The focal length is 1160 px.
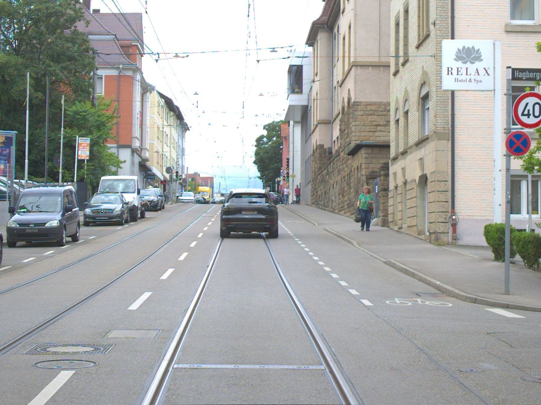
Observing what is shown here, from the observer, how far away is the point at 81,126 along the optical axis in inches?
2891

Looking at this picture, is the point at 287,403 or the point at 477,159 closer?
the point at 287,403

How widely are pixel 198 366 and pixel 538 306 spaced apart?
8.04 metres

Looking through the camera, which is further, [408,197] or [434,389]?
[408,197]

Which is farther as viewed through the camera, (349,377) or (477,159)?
(477,159)

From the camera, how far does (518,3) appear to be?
1379 inches

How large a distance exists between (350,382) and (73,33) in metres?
65.2

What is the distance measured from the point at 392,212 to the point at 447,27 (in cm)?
1429

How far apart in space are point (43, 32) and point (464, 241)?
44684 mm

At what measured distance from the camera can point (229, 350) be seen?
11444 mm

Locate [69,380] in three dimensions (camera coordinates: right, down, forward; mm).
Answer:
(-1633, 1438, 9403)

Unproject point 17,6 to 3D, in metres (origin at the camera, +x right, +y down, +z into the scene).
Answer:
(-15.24, -11.76, 69.68)

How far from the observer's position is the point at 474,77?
2767 centimetres

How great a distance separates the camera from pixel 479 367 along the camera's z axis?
34.0 ft

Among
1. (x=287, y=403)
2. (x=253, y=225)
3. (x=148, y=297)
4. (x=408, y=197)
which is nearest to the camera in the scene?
(x=287, y=403)

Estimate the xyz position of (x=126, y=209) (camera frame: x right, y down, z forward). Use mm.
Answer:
(-6319, 299, 50935)

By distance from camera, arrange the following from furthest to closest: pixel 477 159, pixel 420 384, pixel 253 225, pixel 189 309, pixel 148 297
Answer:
pixel 253 225
pixel 477 159
pixel 148 297
pixel 189 309
pixel 420 384

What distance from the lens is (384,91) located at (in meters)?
60.6

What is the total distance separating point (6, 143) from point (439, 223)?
36552 mm

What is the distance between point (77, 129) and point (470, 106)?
127 feet

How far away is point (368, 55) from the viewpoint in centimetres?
6061

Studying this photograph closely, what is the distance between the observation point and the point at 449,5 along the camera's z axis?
3498 cm

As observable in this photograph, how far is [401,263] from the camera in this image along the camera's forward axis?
26.7 m
